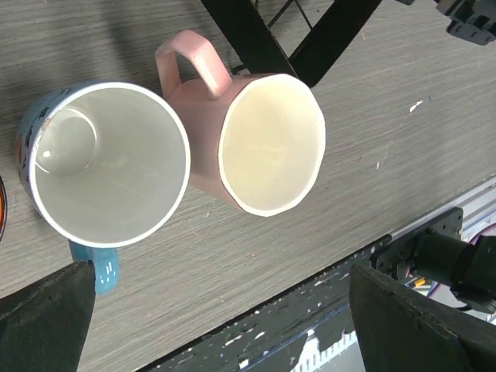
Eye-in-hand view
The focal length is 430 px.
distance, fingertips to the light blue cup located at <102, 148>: 18 centimeters
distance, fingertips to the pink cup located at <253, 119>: 15 centimeters
